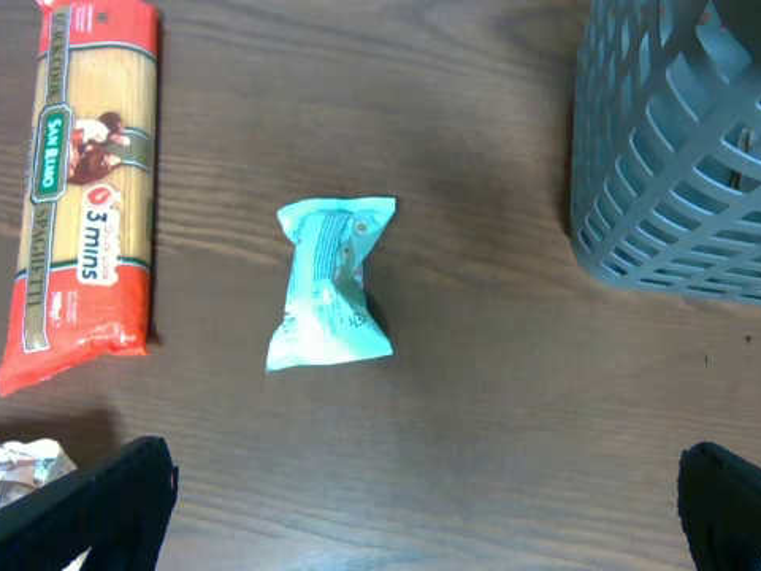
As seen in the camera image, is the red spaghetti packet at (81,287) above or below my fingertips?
above
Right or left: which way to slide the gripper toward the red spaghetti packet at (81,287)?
left
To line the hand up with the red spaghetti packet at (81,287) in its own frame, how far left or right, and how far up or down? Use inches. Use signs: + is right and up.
[-8.8, -2.9]
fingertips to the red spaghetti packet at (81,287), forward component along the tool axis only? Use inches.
8.9
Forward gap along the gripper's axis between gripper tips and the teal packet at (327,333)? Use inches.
8.2
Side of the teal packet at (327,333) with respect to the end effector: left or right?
left
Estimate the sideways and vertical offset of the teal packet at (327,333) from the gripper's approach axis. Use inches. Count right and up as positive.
[-2.5, -3.8]
